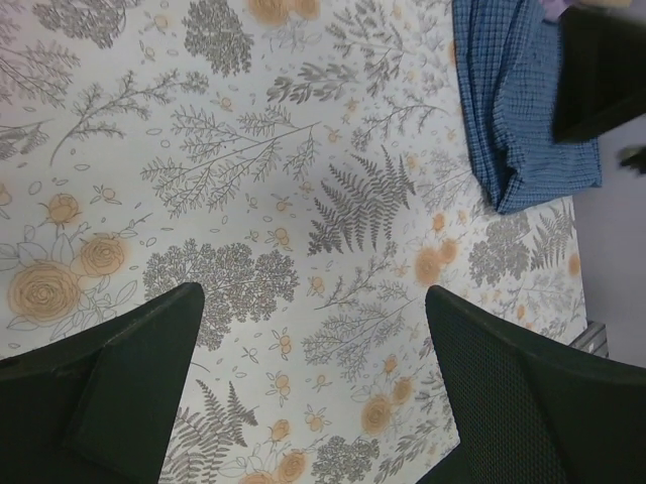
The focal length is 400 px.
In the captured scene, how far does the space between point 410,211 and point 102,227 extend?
0.998ft

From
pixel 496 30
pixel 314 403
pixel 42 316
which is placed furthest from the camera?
pixel 496 30

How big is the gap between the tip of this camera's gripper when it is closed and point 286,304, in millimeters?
209

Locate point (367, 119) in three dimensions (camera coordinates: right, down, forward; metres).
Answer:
(0.054, -0.129, 0.404)

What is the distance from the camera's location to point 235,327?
32.8 cm

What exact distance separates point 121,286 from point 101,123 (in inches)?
4.51

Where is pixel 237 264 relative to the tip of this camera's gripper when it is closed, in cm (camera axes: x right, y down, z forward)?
(-6.3, -0.2, 17.9)

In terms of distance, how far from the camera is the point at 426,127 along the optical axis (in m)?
0.45

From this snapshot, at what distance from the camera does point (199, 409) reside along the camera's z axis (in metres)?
0.31

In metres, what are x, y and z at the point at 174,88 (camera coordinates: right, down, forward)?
(-0.107, -0.119, 0.298)

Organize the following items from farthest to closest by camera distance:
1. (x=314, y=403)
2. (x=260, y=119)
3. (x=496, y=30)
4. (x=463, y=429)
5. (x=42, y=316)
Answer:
(x=496, y=30), (x=314, y=403), (x=260, y=119), (x=42, y=316), (x=463, y=429)

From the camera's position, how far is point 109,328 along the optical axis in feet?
0.32

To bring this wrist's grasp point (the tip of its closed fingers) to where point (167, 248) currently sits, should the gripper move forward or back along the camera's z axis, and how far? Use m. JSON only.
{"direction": "forward", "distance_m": 0.148}

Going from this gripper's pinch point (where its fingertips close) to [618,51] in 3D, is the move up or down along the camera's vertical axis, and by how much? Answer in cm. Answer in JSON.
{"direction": "up", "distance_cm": 11.2}

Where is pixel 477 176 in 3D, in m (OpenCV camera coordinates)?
(0.208, -0.088, 0.503)

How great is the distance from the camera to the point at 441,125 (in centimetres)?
46.7

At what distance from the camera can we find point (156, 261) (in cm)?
29.3

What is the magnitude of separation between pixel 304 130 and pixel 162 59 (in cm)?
12.9

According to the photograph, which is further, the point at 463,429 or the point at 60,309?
the point at 60,309

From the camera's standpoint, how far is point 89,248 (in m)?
0.27

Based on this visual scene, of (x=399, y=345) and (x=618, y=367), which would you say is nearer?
(x=618, y=367)

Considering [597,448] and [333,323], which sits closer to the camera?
[597,448]

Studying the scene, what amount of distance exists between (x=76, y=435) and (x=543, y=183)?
585 millimetres

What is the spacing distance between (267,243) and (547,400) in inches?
11.26

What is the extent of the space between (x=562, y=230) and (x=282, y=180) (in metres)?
0.52

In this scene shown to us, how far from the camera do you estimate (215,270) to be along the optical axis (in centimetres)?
31.8

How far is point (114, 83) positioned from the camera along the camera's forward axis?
27.5 centimetres
